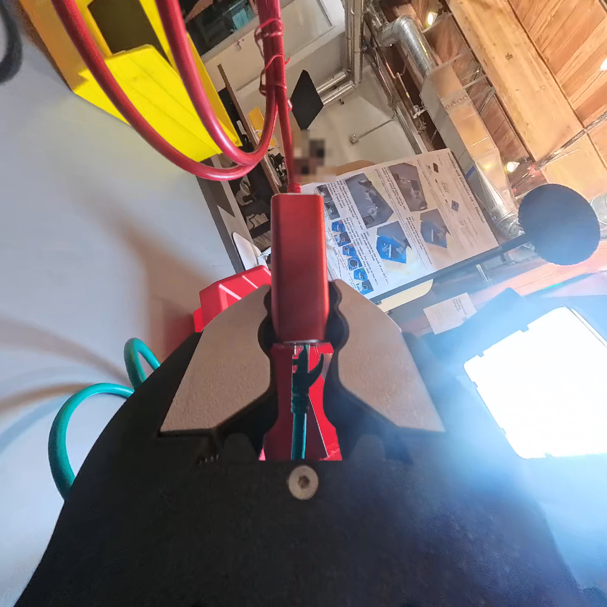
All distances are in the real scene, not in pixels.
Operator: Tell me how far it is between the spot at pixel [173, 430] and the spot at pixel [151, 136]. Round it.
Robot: ~9 centimeters
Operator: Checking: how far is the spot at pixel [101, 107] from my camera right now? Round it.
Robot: 30 centimeters.
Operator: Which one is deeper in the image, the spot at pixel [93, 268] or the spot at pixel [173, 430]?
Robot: The spot at pixel [93, 268] is deeper.
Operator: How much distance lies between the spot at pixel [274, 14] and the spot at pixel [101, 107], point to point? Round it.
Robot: Estimated: 33 centimeters.
